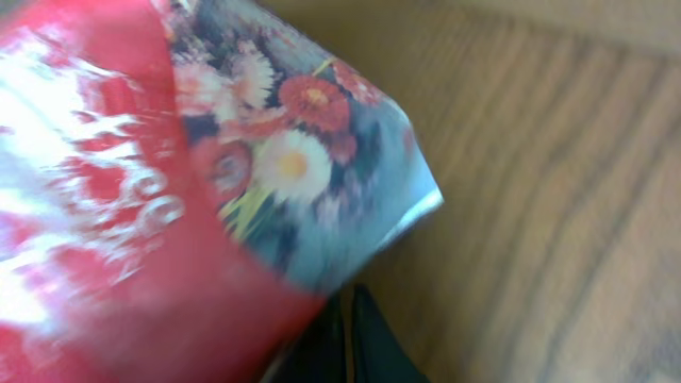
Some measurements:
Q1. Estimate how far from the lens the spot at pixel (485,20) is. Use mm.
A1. 130 mm.

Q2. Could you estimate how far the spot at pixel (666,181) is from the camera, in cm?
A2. 10 cm.

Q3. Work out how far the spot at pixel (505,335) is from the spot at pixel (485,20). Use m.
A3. 0.11 m.

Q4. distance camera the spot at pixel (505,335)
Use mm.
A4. 98 mm.

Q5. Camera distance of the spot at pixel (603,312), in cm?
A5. 9 cm.

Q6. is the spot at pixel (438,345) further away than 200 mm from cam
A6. No.

